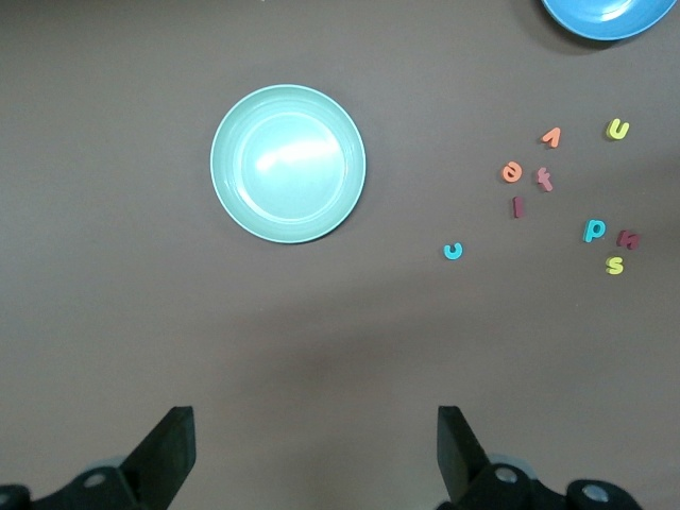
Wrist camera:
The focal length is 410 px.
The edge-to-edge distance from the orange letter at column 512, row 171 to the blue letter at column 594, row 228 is 12 cm.
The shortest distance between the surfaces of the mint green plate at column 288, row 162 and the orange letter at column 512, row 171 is 19 cm.
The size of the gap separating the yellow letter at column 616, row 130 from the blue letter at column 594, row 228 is 11 cm.
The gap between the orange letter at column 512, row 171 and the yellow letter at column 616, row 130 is 13 cm.
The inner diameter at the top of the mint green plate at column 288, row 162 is 19 cm.
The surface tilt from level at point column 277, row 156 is 1 deg.
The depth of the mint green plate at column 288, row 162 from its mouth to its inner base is 2 cm.
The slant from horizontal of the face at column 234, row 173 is 22 deg.
